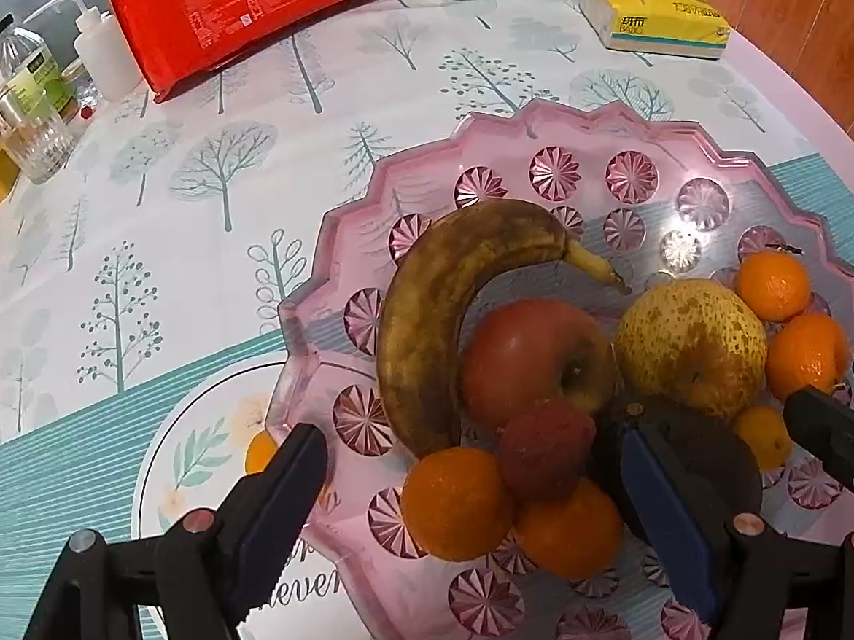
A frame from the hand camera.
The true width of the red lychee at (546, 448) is 3.1cm.
